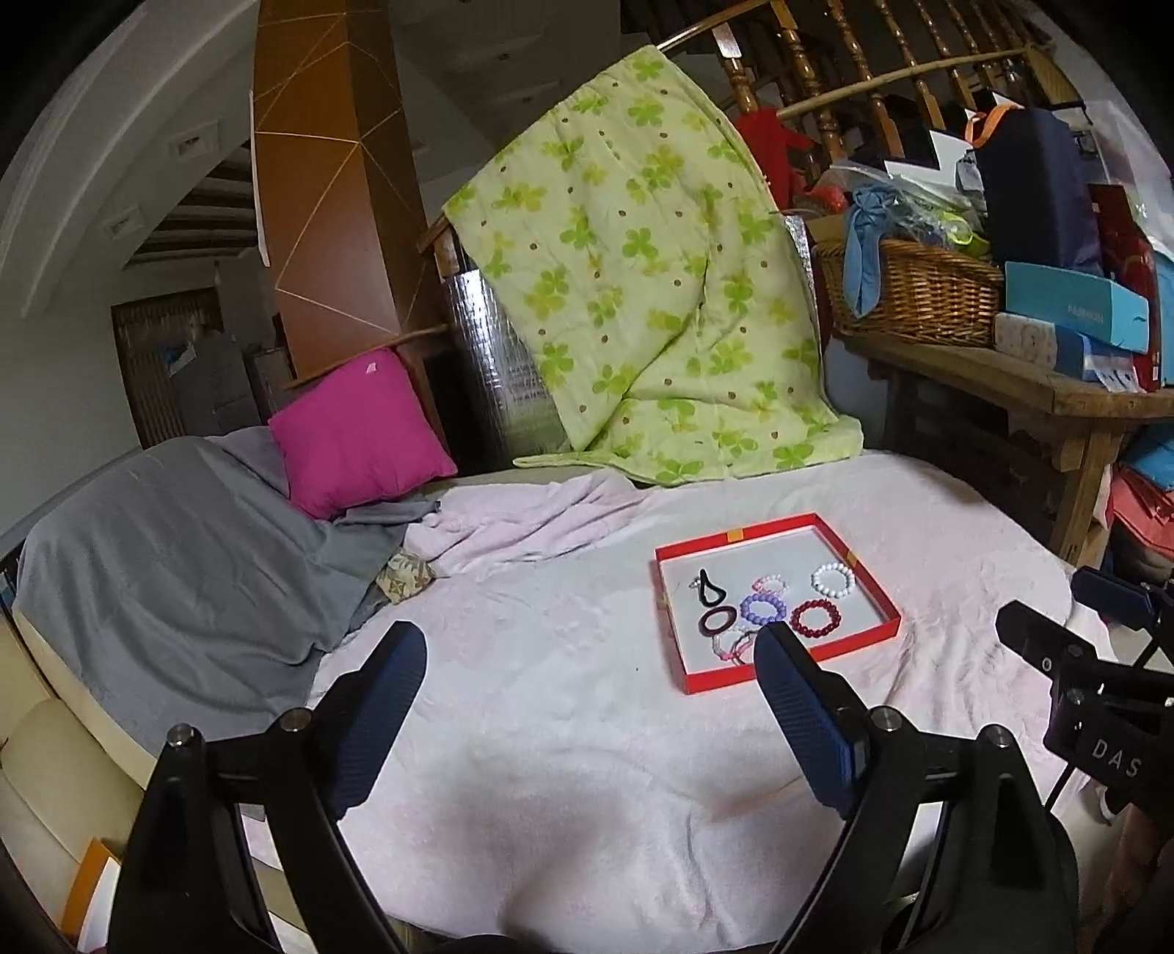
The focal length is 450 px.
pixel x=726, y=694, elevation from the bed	0.0 cm
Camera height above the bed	39.5 cm
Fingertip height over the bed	31.0 cm
